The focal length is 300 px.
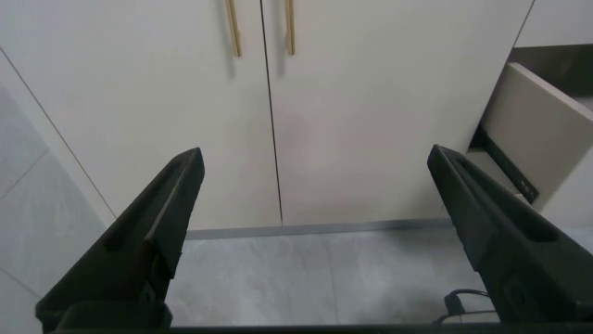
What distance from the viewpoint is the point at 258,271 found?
31.36 inches

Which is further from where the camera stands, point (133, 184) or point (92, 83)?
point (133, 184)

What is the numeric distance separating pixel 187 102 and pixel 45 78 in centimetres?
21.4

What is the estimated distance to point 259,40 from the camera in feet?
1.489

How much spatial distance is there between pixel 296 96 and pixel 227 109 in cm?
12.2

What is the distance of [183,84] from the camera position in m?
0.491

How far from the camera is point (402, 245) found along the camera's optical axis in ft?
2.746

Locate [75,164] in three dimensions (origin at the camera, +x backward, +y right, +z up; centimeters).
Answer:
(-58.2, -42.9, 1.4)

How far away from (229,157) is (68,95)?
283 millimetres

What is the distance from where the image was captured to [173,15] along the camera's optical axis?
0.420 metres

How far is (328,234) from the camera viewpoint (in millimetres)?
874

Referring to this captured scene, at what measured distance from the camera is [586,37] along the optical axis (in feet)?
1.579

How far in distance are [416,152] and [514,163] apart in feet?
0.558

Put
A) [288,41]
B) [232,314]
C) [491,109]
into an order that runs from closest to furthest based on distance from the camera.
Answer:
1. [288,41]
2. [491,109]
3. [232,314]

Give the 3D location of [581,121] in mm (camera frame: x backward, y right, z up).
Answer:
(-396, 380, 67)

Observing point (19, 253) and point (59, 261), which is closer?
point (19, 253)

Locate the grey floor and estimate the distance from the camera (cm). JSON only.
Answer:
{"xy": [306, 277], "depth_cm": 78.1}

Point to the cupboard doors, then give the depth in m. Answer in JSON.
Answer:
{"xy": [372, 110], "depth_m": 0.551}

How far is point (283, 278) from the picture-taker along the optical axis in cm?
78.0
